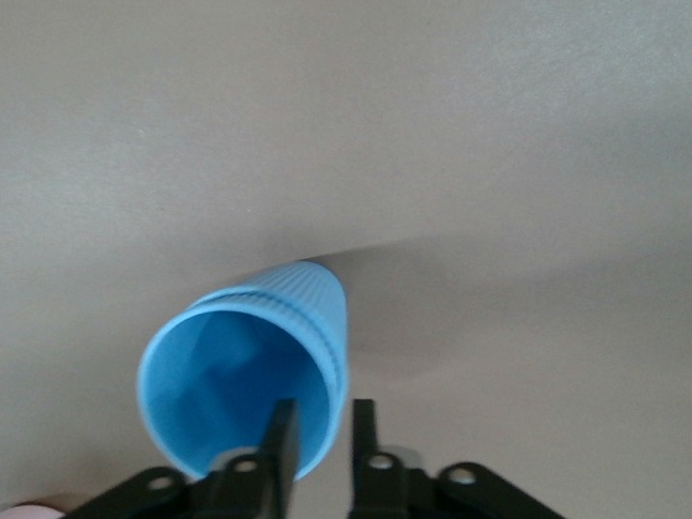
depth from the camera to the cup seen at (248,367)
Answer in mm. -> Approx. 275 millimeters
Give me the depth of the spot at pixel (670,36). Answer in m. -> Approx. 0.253 meters
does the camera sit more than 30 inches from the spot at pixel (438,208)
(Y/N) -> N
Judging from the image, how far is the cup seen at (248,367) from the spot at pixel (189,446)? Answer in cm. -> Approx. 6.5 centimeters
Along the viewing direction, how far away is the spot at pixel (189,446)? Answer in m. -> Approx. 0.216 meters
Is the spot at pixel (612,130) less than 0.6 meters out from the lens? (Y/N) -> Y
